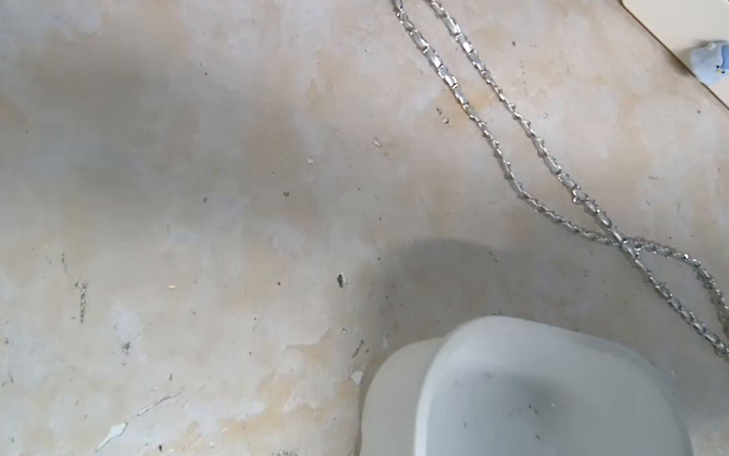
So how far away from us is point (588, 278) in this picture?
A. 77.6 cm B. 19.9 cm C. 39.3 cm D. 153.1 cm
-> C
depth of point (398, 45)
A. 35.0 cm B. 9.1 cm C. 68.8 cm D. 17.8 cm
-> A
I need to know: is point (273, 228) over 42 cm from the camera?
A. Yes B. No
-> B
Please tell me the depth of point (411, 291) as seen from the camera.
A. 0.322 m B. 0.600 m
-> A
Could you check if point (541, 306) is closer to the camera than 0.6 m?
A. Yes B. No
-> A
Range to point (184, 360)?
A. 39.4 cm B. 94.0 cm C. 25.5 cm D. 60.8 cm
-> C
